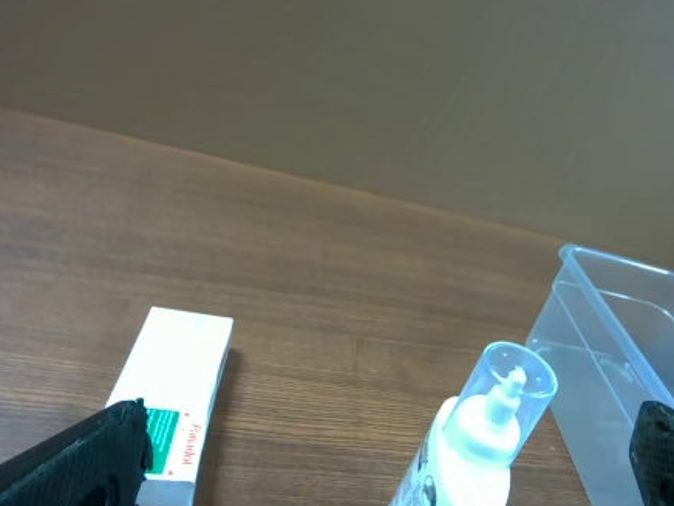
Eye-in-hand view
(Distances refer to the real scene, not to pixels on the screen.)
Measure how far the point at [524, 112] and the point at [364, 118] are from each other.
Around 19.2 centimeters
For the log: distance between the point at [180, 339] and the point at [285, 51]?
Around 35.3 centimeters
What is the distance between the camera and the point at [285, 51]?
Around 53.7 centimeters
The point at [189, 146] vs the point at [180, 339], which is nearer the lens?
The point at [180, 339]
